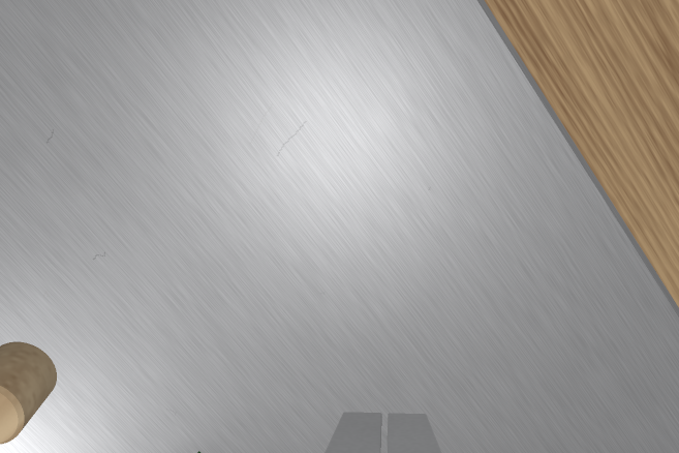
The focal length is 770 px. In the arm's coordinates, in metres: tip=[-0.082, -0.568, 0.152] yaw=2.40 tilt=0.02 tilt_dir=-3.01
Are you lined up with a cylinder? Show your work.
Cylinder: at (3, 393)
Going straight down, the gripper lands at: (386, 193)
Offset right in the image: about -0.128 m
Offset up in the image: about -0.064 m
Image right, in the arm's axes = (cos(yaw), sin(yaw)) = (cos(2.40), sin(2.40)) = (-0.737, 0.675)
Image up, in the arm's axes = (-sin(yaw), cos(yaw)) = (-0.675, -0.737)
Move = offset right * image right + offset up * image up = -0.128 * (-0.737, 0.675) + (-0.064) * (-0.675, -0.737) = (0.138, -0.039) m
Target = tip + move = (-0.082, -0.568) + (0.138, -0.039) = (0.056, -0.607) m
Length of the move = sqrt(0.138^2 + (-0.039)^2) = 0.143 m
Lined up (within 0.02 m)? 0.143 >= 0.02, so no
